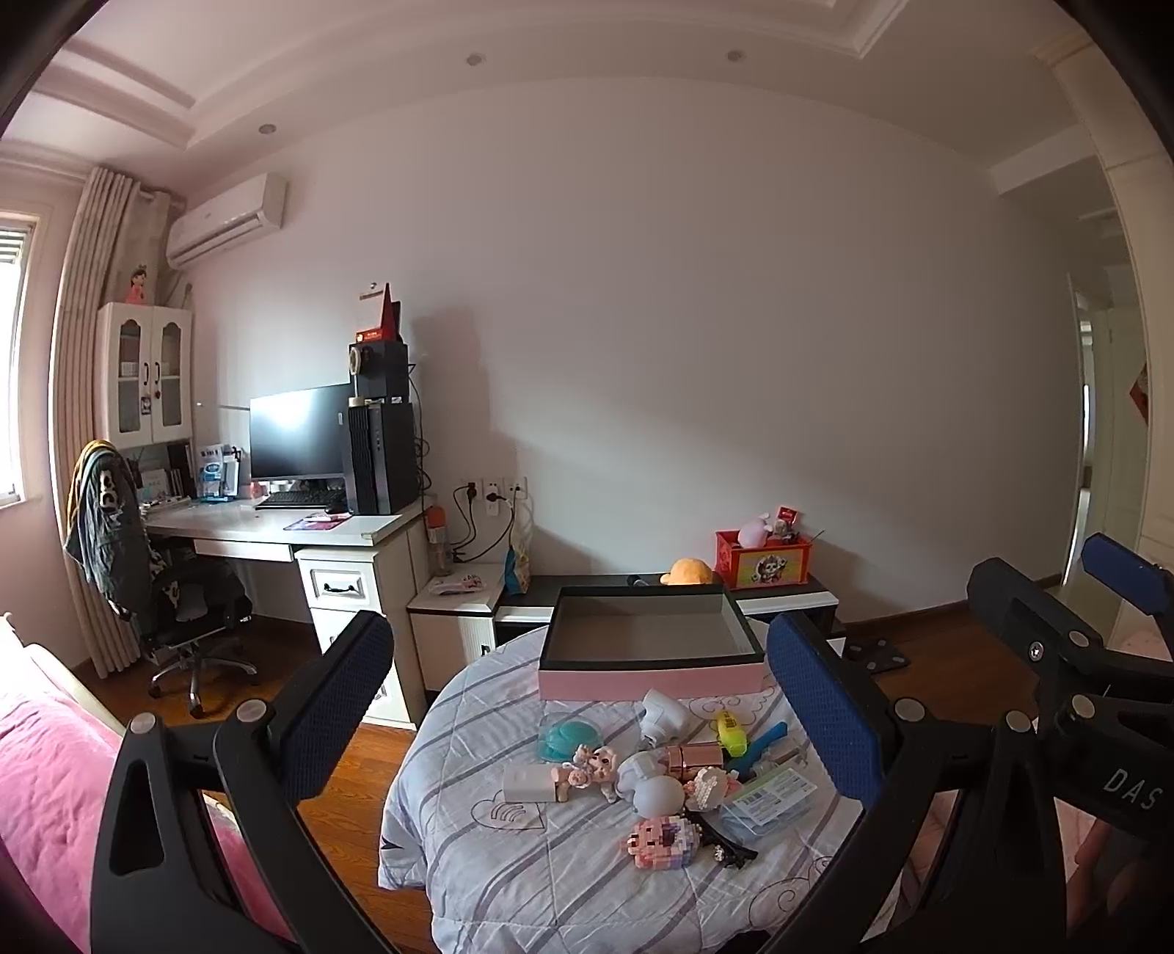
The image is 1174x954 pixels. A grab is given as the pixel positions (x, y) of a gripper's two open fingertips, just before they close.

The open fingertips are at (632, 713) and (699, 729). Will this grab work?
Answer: Yes

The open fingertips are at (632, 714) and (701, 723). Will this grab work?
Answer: Yes

